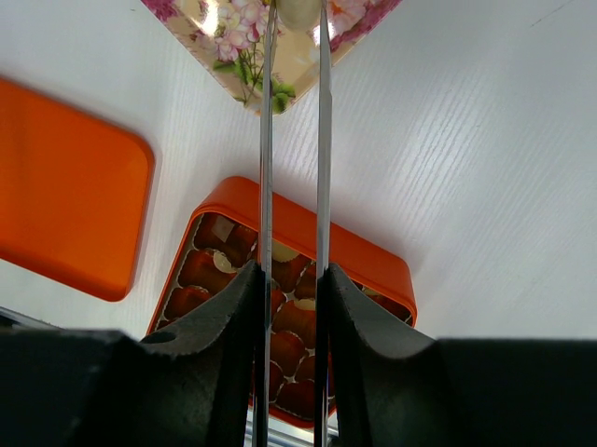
Q: Suppose a check flags an error unless the lid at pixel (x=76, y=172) sits left of the gripper from the camera's view. Would the check pass?
A: Yes.
Q: The lid would fall on which page of a book spread, left or right, if the image is printed mirrored?
A: Right.
